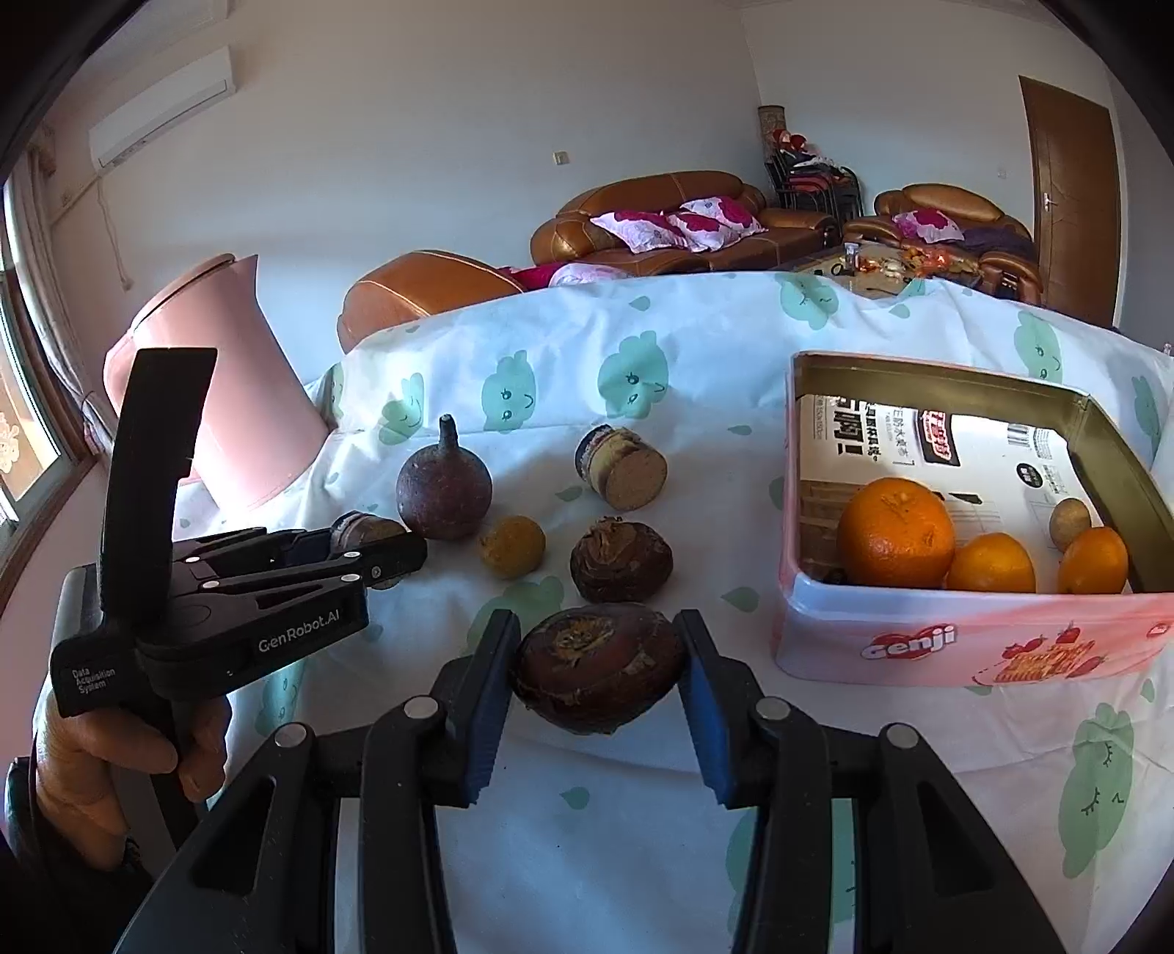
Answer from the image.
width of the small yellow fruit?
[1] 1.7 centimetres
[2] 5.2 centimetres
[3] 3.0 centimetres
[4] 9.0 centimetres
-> [3] 3.0 centimetres
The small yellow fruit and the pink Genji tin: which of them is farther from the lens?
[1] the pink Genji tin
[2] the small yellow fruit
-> [2] the small yellow fruit
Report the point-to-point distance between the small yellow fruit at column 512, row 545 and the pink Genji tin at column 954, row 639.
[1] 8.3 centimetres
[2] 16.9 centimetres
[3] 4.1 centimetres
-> [2] 16.9 centimetres
